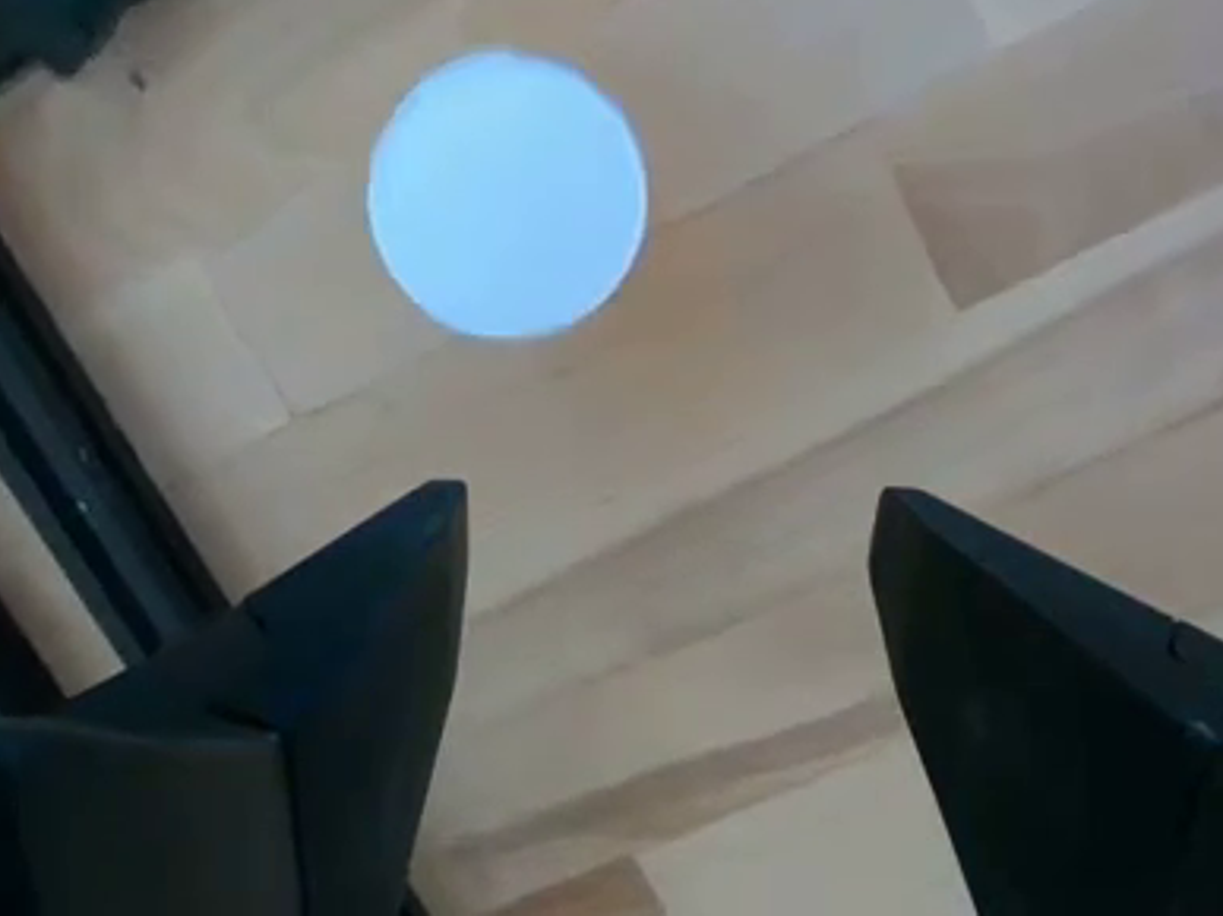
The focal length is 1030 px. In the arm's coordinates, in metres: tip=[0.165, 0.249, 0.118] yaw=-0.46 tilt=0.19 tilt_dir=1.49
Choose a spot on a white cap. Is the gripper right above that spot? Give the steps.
White cap: at (504, 178)
Where the gripper would land: (667, 346)
Offset right in the picture ≈ -0.027 m
Offset up in the picture ≈ 0.038 m
Picture right, in the arm's axes = (cos(yaw), sin(yaw)) = (cos(-0.46), sin(-0.46)) = (0.896, -0.444)
Picture up, in the arm's axes = (-sin(yaw), cos(yaw)) = (0.444, 0.896)
Move = offset right × picture right + offset up × picture up = -0.027 × (0.896, -0.444) + 0.038 × (0.444, 0.896) = (-0.007, 0.046) m
Goal = tip + move = (0.165, 0.249) + (-0.007, 0.046) = (0.158, 0.295) m
Length of the move = √((-0.007)² + 0.046²) = 0.047 m
Lined up (within 0.02 m)? 0.047 ≥ 0.02, so no
